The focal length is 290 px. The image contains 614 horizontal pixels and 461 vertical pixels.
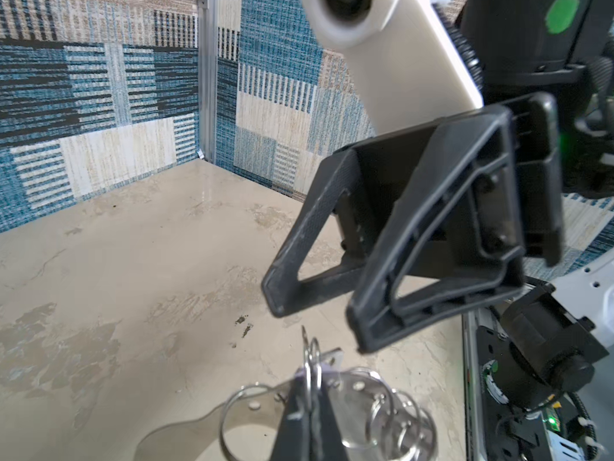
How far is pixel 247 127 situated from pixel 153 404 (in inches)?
24.00

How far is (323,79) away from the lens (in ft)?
2.02

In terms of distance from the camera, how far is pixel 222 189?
68.6cm

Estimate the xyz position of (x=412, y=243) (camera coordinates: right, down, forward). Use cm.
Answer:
(3.5, 0.4, 9.6)

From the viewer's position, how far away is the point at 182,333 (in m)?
0.38

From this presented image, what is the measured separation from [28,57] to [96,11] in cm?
13.1

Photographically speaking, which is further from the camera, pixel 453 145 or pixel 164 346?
pixel 164 346

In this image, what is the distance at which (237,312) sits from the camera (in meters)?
0.42

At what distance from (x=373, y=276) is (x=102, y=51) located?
0.65 meters

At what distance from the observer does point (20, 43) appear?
16.41 inches

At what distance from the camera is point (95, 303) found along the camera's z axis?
0.39 m

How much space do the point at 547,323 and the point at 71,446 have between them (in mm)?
497

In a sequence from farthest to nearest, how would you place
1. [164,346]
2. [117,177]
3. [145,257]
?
[117,177] → [145,257] → [164,346]

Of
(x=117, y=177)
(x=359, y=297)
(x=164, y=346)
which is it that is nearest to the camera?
(x=359, y=297)

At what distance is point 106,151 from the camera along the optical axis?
0.59m

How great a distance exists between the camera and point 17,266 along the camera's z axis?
41.0 cm

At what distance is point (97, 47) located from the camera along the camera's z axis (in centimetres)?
50.5

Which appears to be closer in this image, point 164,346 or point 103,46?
point 164,346

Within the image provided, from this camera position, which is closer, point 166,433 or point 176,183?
point 166,433

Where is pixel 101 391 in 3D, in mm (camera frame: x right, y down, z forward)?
(-215, 158, 310)

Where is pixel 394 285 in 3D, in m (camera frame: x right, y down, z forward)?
(0.028, 0.016, 0.092)

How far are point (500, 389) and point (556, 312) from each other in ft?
0.41

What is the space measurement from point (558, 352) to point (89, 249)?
63.6 centimetres
